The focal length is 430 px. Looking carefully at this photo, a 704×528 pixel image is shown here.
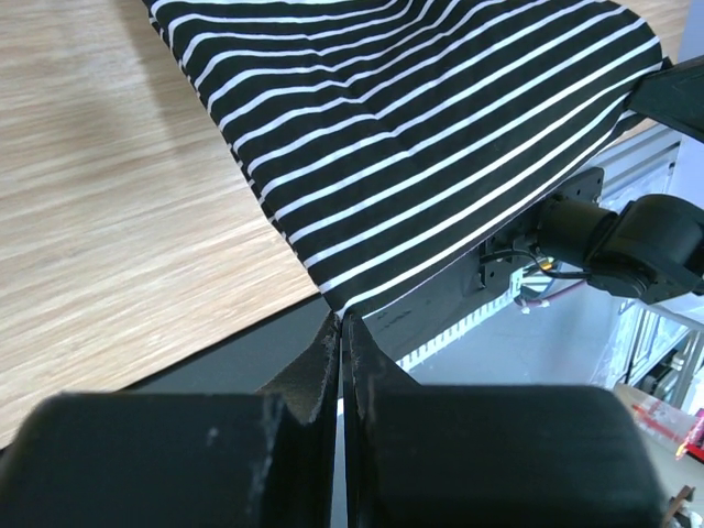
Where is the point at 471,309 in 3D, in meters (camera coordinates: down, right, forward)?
(0.045, 0.122, 0.446)

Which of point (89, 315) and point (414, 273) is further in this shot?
point (89, 315)

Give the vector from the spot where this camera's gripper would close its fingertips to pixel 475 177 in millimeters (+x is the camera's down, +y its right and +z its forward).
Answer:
(-51, 49, 11)

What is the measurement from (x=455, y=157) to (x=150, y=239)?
173 millimetres

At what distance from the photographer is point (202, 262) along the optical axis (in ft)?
0.864

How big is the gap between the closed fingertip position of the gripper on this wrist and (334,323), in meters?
0.018

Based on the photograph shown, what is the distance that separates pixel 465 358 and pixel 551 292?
0.151 meters

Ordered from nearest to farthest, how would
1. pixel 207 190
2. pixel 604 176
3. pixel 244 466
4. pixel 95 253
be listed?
pixel 244 466 → pixel 95 253 → pixel 207 190 → pixel 604 176

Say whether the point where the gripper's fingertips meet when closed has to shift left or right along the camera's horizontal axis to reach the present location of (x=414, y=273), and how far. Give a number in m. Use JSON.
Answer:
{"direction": "right", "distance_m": 0.025}

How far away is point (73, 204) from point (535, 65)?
22.2cm

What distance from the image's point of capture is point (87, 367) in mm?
246

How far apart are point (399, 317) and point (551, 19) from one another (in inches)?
10.19

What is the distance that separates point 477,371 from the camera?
0.503 metres

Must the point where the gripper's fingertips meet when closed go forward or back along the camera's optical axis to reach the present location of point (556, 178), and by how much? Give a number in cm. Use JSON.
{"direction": "forward", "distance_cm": 2.8}

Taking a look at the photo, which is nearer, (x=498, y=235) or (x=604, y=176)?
(x=498, y=235)

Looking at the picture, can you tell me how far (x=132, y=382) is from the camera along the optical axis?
0.872ft

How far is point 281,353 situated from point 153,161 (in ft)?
0.533

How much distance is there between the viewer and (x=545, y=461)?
0.101 feet

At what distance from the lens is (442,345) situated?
0.442m

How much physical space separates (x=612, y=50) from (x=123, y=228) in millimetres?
246

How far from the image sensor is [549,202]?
1.433 ft

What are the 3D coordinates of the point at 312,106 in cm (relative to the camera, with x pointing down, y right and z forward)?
(-5.9, -1.5, 15.8)

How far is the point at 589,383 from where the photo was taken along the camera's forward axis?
0.743 m

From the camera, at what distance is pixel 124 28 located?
0.651 feet

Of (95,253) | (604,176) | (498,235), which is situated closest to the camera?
(95,253)

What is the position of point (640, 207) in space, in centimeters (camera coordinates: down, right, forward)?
(-5.1, 24.6, 36.6)

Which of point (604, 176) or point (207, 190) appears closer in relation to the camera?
point (207, 190)
